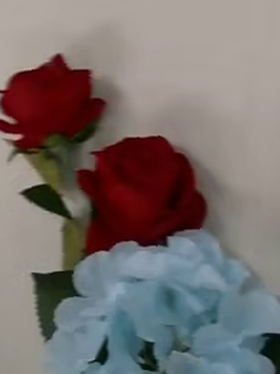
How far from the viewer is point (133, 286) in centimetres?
32.4

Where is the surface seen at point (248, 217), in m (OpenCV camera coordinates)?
(0.074, 0.021, 0.351)

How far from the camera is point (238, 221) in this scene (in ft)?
1.169

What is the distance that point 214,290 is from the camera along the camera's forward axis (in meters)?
0.323

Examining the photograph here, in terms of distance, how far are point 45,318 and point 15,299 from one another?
17.5cm

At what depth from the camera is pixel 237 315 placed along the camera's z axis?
0.317 metres

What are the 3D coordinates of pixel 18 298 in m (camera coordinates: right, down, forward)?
(-0.126, 0.116, 0.533)

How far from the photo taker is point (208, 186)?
37.0 cm

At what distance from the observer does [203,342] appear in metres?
0.308

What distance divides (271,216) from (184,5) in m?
0.161

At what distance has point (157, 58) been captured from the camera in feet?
1.288

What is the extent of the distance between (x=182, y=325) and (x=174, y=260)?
41 mm

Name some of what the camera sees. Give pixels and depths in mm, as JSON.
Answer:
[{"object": "roses", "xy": [138, 187], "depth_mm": 335}]

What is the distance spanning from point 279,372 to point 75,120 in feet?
0.761

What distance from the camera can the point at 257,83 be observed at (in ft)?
1.116
